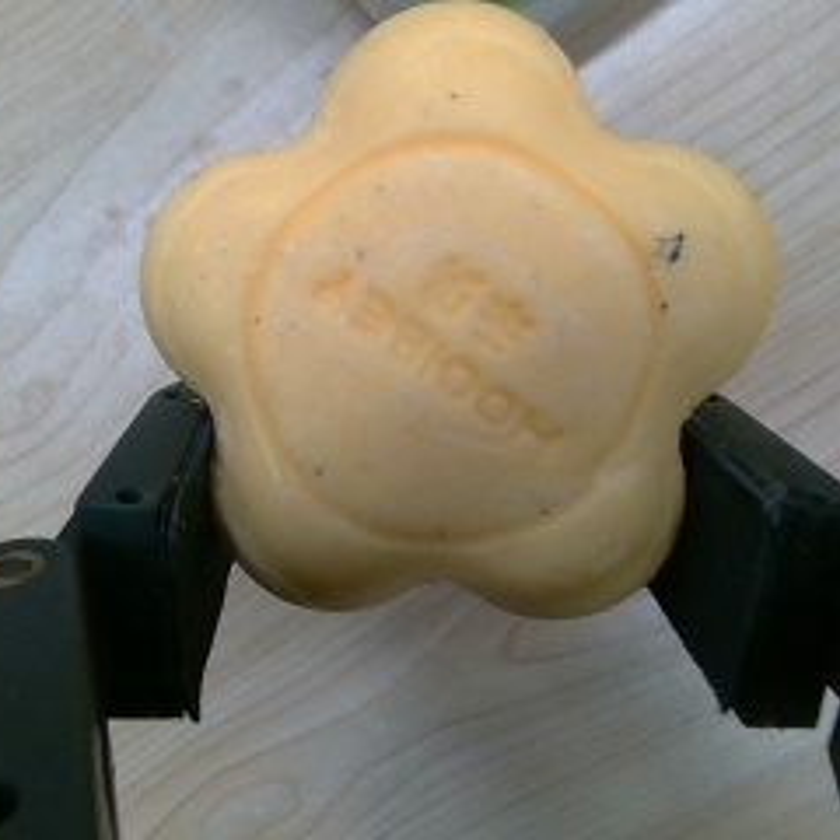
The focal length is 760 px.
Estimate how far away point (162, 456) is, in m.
0.08
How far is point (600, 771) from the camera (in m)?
0.15
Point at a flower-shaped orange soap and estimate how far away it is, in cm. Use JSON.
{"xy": [460, 288], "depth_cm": 6.9}
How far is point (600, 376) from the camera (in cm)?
7.1
